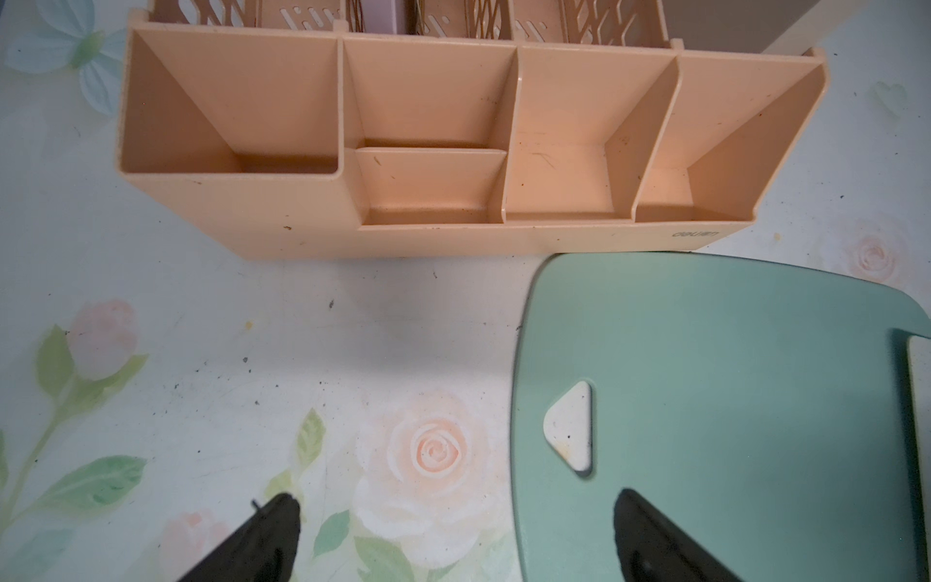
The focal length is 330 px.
The horizontal and vertical correction to target the organizer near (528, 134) is four centimetres to the right and eight centimetres up.
Taken left-right from the claw, the printed floral table cover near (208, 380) is located fifteen centimetres to the left.
The approach-axis offset between the TCP and the cutting board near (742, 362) is thirteen centimetres.
The lateral correction needed for the cutting board is to the right.
